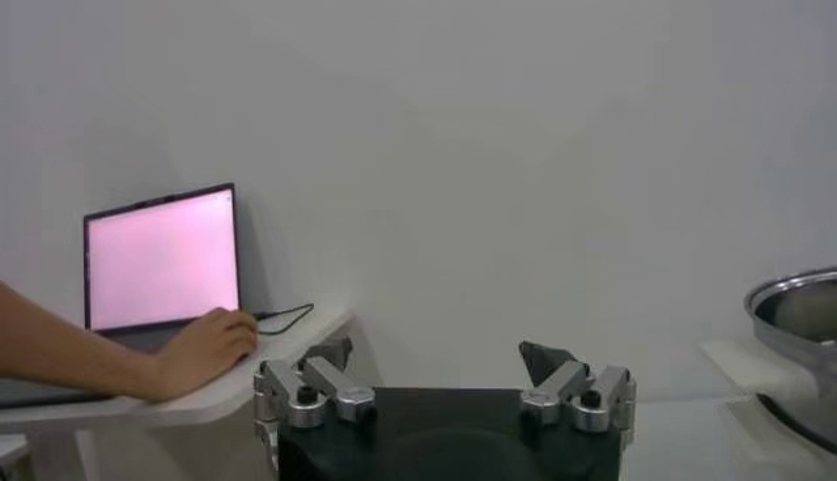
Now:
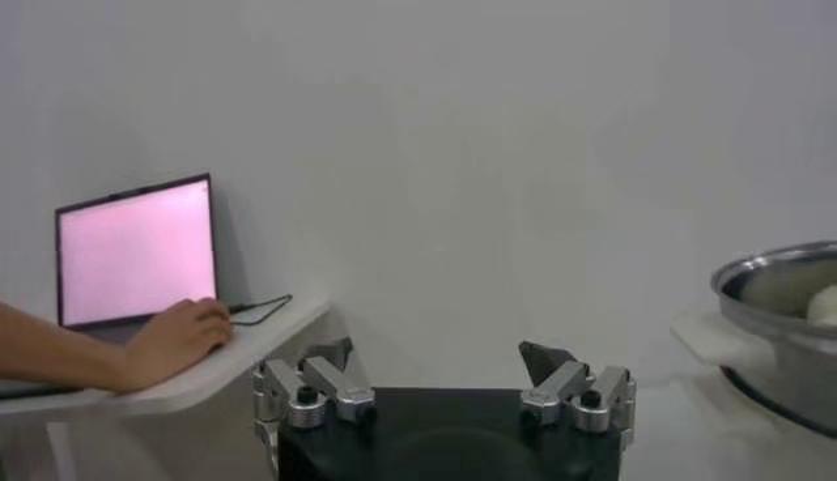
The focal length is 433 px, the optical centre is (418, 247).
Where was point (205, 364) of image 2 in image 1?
[233, 374]
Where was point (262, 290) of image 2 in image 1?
[284, 299]
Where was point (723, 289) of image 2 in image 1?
[757, 312]
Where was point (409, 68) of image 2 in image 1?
[433, 80]
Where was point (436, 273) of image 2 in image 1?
[457, 285]
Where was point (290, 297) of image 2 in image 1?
[312, 305]
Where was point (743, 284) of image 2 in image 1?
[777, 307]
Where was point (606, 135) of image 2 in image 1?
[631, 148]
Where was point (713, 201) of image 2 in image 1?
[742, 217]
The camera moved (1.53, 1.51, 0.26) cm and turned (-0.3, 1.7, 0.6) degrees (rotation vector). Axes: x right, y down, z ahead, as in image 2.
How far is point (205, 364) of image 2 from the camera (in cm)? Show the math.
Match in image 1: (233, 374)
Lens distortion: small
With the camera's turn undone = (233, 374) rotated by (0.3, -1.7, -0.6) degrees = (219, 375)
Shift in x = 219 − 205 = 14 px
Pixels from centre = 219 − 418 = -199 px
Depth = (focal length × move right − pixels from centre × move ahead) / shift = (433 × 1.53 − (-199) × 0.26) / 14 = (662.49 − (-51.74)) / 14 = 714.23 / 14 = 51.0 cm
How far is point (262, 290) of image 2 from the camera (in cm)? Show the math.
Match in image 1: (284, 299)
Lens distortion: small
With the camera's turn undone = (284, 299) rotated by (0.3, -1.7, -0.6) degrees = (270, 299)
Shift in y = 299 − 290 = 9 px, too small to triangulate
Depth ≈ 79.4 cm
